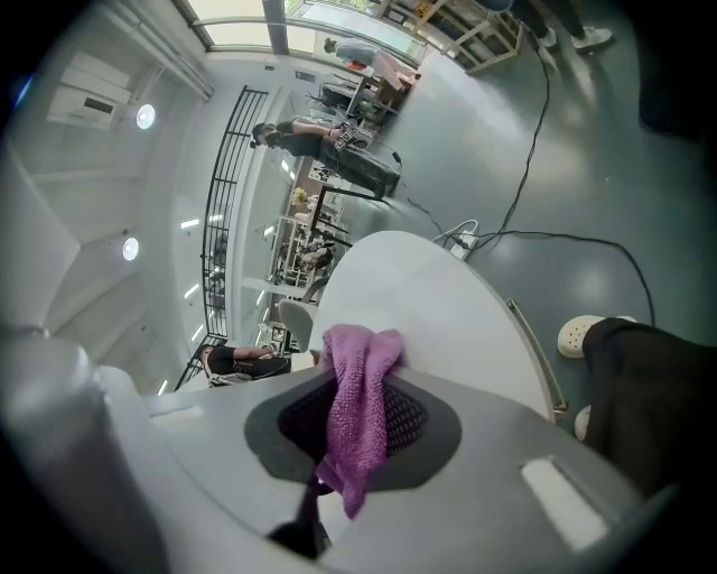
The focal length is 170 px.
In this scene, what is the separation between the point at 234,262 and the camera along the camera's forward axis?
428.0 cm

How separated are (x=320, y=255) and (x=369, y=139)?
306.8 centimetres

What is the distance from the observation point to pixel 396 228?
5.095 feet

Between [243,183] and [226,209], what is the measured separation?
1.06 meters

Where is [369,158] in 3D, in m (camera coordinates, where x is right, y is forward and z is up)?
(0.112, 1.521, 1.246)

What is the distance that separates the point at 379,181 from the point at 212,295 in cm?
621.0

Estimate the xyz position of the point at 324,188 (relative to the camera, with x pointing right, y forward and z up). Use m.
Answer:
(-0.389, 1.794, 1.050)

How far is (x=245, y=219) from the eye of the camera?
3908mm

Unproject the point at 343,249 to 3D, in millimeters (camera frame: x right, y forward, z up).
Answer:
(-312, 3530, 650)

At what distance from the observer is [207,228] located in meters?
3.94

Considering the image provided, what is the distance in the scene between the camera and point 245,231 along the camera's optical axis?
4035 millimetres

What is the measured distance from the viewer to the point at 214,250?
13.934ft

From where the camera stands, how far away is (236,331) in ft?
16.86

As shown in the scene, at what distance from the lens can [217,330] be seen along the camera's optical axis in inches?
206.14

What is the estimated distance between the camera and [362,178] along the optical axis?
1.74m
